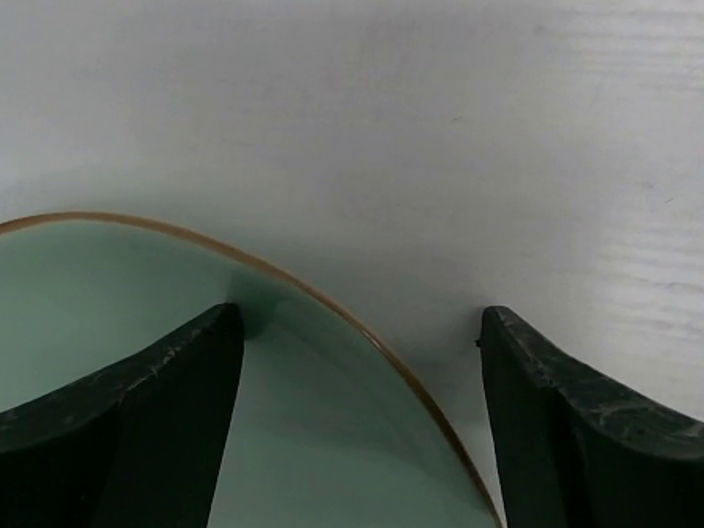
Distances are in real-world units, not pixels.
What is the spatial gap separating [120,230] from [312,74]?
6.6 centimetres

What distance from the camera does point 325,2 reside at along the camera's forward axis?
5.33 inches

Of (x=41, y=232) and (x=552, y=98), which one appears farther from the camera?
(x=41, y=232)

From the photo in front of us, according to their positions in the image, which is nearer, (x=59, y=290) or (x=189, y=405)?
(x=189, y=405)

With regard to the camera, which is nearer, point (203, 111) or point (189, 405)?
point (189, 405)

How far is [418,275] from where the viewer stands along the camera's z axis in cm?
14.9

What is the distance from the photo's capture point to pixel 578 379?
0.310 feet

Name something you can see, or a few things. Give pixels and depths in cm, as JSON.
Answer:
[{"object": "pale green plate", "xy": [49, 323], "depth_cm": 18.2}]

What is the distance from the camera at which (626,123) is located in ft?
0.42

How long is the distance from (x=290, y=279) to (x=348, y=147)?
0.04 m

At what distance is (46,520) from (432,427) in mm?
111

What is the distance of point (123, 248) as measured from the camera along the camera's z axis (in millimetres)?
167

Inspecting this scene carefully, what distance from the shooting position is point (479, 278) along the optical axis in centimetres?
14.6

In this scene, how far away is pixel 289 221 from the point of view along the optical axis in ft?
0.50

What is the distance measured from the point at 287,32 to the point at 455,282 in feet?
0.23

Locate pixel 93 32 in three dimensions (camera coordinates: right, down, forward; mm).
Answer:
(-62, -56, 150)

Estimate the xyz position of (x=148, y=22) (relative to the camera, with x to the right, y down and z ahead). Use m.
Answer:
(-0.048, -0.057, 0.146)

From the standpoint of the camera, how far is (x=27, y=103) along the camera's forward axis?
0.16 m
